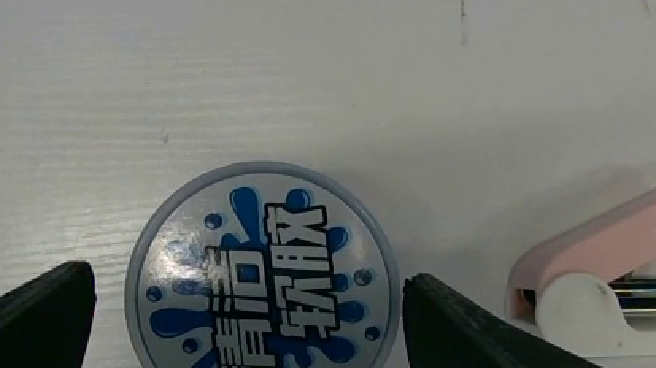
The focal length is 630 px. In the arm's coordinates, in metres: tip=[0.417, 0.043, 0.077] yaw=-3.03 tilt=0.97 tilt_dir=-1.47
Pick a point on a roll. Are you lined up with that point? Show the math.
Roll: pixel (261, 299)
Going straight down, the gripper lands at: (244, 284)
Offset right in the image ≈ 0.004 m
Offset up in the image ≈ -0.003 m
Image right, in the arm's axes = (cos(yaw), sin(yaw)) = (cos(-3.03), sin(-3.03)) = (-0.994, -0.111)
Image up, in the arm's axes = (-sin(yaw), cos(yaw)) = (0.111, -0.994)
Move = offset right × image right + offset up × image up = 0.004 × (-0.994, -0.111) + (-0.003) × (0.111, -0.994) = (-0.004, 0.003) m
Target = tip + move = (0.417, 0.043) + (-0.004, 0.003) = (0.413, 0.046) m
Length of the move = √((-0.004)² + 0.003²) = 0.005 m
Lined up (within 0.02 m)? 0.005 < 0.02, so yes
